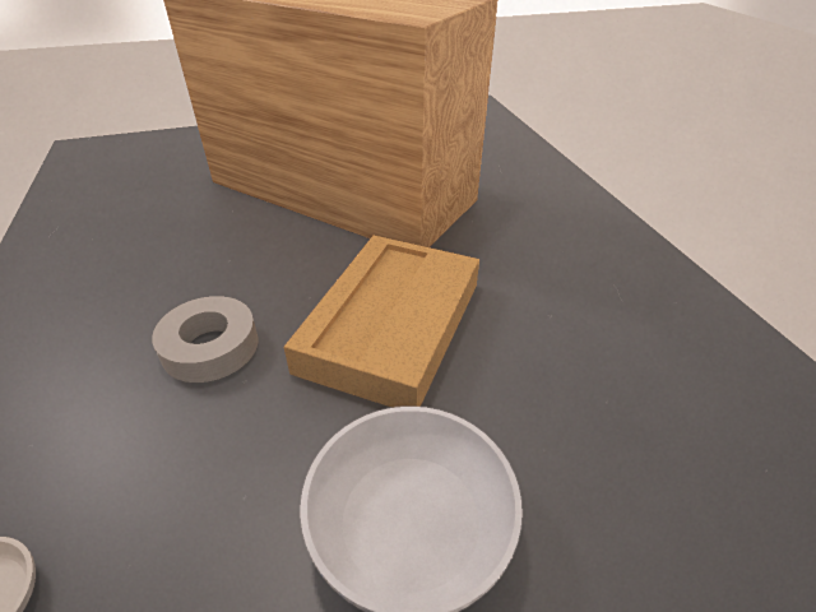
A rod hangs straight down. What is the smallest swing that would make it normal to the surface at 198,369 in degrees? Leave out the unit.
89
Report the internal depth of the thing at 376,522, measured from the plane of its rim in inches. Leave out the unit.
1
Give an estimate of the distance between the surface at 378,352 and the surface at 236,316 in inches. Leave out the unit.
4
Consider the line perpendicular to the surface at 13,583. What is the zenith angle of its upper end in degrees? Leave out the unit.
0
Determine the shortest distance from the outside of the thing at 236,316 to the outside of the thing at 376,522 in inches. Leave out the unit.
4
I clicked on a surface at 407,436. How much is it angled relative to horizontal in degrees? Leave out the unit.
50
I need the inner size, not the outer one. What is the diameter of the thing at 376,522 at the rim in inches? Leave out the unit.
4
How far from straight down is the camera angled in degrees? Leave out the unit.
49
